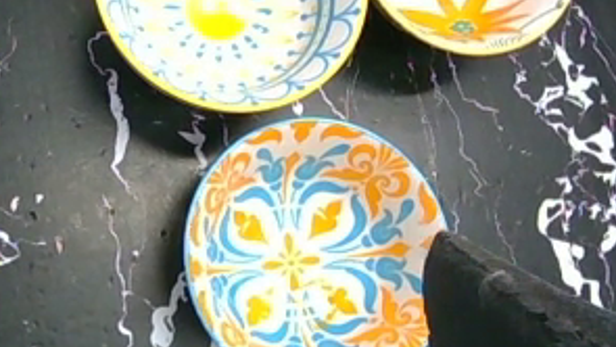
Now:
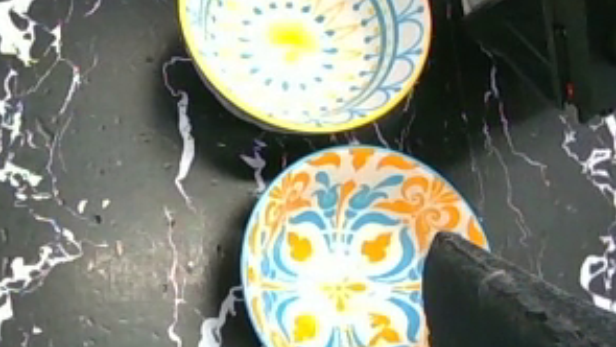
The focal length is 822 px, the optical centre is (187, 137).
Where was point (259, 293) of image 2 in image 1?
[207, 284]
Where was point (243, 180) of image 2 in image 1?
[183, 158]
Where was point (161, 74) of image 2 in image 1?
[87, 51]
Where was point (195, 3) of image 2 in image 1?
out of view
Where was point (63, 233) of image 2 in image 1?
out of view
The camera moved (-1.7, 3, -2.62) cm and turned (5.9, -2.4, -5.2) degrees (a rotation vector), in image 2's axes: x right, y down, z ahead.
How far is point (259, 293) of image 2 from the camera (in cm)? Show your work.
Match in image 1: (207, 284)
Lens distortion: small
With the camera's turn undone = (207, 284) rotated by (-5.9, 2.4, 5.2) degrees = (225, 376)
Parallax in y = 376 − 293 = 83 px
Pixels from centre = 376 − 137 = 239 px
Depth = (focal length × move down − pixels from centre × move ahead) / parallax = (822 × 3 − 239 × (-2.62)) / 83 = (2466 − (-626.18)) / 83 = 3092.18 / 83 = 37.3 cm
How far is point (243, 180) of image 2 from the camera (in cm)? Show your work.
Match in image 1: (183, 158)
Lens distortion: small
With the camera's turn undone = (183, 158) rotated by (-5.9, 2.4, 5.2) degrees = (212, 244)
Parallax in y = 244 − 180 = 64 px
Pixels from centre = 244 − 137 = 107 px
Depth = (focal length × move down − pixels from centre × move ahead) / parallax = (822 × 3 − 107 × (-2.62)) / 64 = (2466 − (-280.34)) / 64 = 2746.34 / 64 = 42.9 cm
